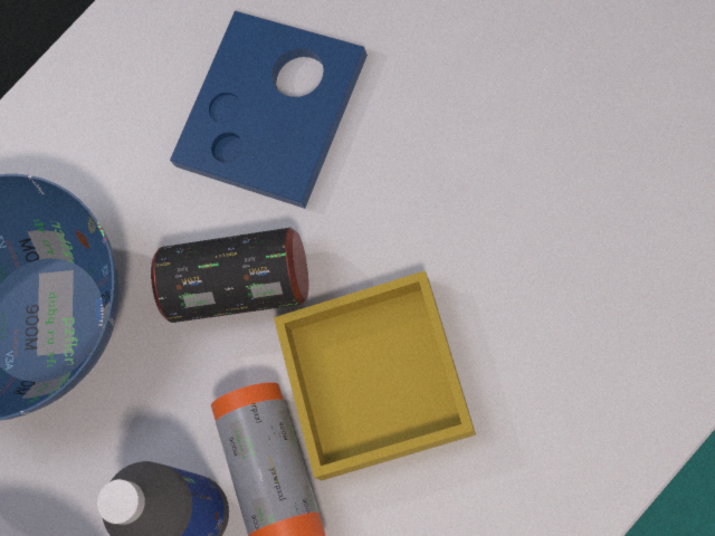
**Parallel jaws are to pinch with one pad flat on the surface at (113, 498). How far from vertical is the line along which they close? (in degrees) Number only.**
0

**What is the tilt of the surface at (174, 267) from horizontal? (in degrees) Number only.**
7

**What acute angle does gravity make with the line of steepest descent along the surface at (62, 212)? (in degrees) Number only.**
26

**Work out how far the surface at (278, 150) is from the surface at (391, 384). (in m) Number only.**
0.23

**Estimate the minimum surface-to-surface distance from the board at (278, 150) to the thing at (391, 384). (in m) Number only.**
0.10

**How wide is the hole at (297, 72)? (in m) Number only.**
0.05

